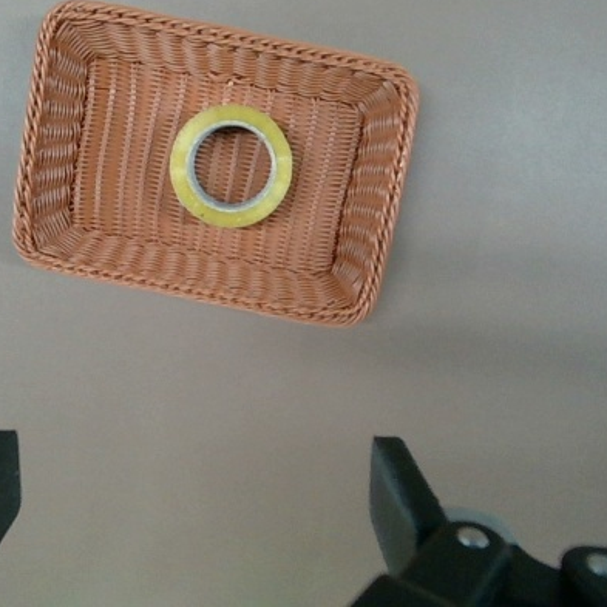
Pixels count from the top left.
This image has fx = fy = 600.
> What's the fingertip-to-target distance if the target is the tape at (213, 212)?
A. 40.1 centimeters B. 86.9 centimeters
A
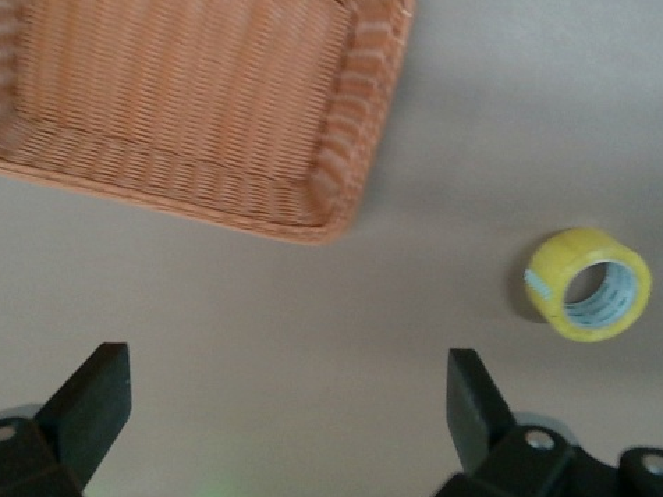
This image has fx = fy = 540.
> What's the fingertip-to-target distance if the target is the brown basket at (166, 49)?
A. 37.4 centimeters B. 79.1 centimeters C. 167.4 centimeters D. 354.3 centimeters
A
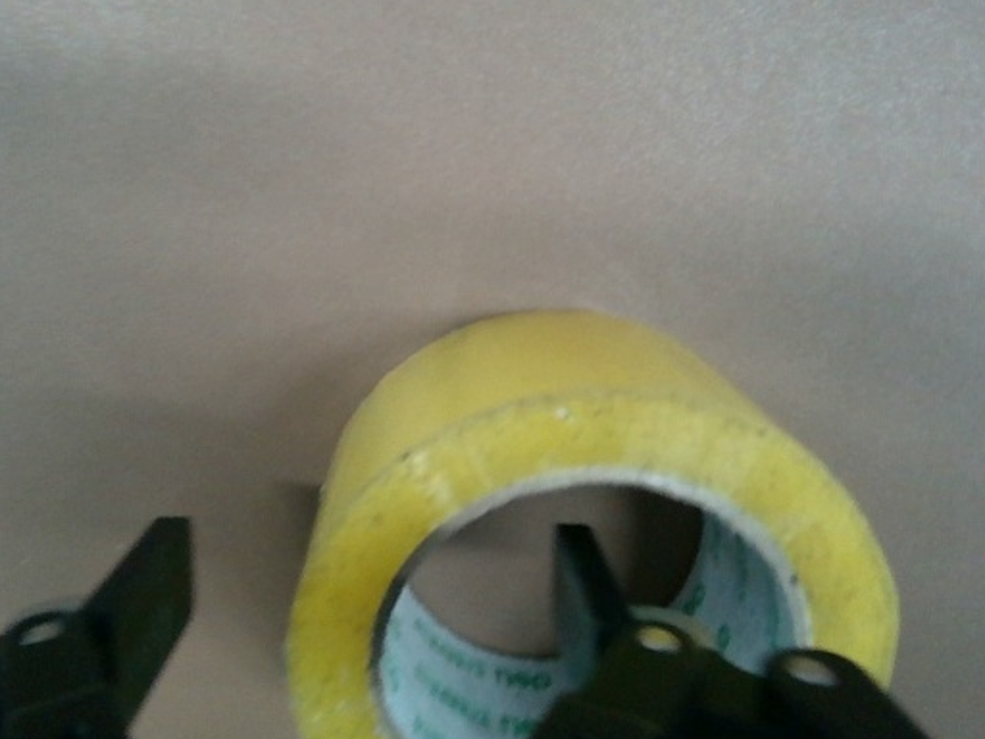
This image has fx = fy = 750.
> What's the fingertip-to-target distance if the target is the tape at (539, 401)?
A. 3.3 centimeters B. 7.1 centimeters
B
